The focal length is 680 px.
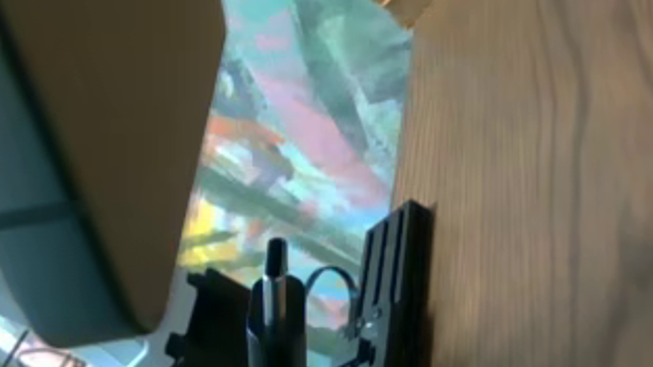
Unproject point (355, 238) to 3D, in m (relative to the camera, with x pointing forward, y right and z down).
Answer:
(1.182, 0.047, 0.097)

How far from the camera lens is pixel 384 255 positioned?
55.1cm

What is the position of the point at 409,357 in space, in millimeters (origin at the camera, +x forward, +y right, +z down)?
(467, 56, 119)

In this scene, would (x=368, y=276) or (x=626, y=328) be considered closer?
(x=626, y=328)

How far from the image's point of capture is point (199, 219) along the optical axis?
1.241 meters

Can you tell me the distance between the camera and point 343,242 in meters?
1.198

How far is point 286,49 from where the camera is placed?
936 mm

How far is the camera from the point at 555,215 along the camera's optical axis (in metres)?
0.431

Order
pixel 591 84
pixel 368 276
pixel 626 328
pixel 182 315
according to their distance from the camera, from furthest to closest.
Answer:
1. pixel 368 276
2. pixel 591 84
3. pixel 182 315
4. pixel 626 328

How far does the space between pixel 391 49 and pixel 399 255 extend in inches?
17.07

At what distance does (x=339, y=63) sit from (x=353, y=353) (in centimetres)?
54.2

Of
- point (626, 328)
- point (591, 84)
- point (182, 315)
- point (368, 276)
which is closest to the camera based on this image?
point (626, 328)

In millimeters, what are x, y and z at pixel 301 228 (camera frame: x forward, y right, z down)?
(1196, -47, 80)

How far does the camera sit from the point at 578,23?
1.722 feet

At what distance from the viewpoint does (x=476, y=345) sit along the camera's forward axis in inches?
16.92

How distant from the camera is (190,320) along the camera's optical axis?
0.369m

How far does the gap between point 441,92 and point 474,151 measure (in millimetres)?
133

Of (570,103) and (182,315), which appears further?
(570,103)

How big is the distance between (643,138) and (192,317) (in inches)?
10.76

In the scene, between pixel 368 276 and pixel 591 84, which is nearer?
pixel 591 84

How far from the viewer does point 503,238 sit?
0.464 metres

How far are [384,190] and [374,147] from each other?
91 millimetres

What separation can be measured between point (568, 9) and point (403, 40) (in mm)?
358
